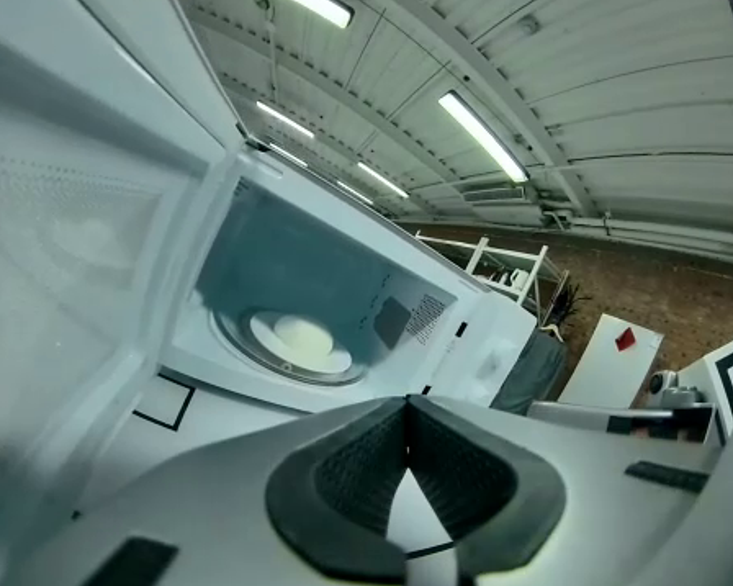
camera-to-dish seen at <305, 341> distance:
0.335 meters
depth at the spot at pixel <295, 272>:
0.490 meters
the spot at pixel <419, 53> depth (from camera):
1.656 meters
